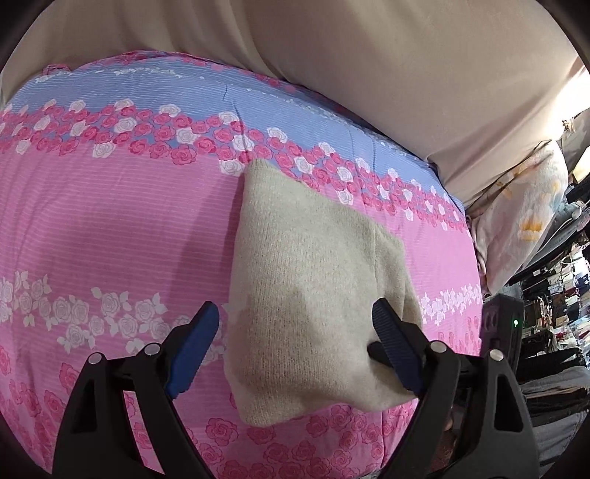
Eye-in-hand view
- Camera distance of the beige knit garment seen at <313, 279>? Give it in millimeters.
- 202 millimetres
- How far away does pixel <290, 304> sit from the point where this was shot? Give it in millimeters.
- 178 millimetres
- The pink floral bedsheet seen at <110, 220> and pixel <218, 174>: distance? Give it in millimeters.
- 149 millimetres
